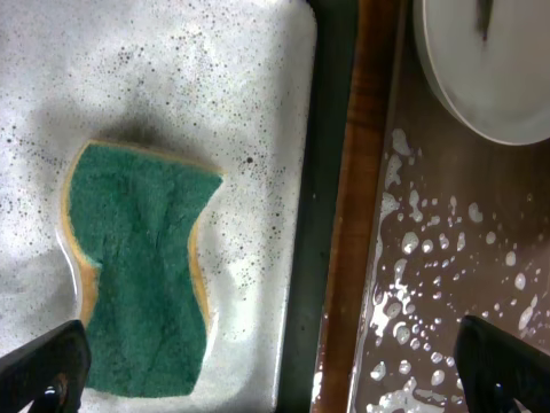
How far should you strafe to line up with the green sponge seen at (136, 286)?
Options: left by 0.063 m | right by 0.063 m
left by 0.063 m
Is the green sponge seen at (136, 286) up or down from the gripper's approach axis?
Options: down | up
down
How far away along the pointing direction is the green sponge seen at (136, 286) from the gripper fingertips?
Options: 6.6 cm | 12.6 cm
6.6 cm
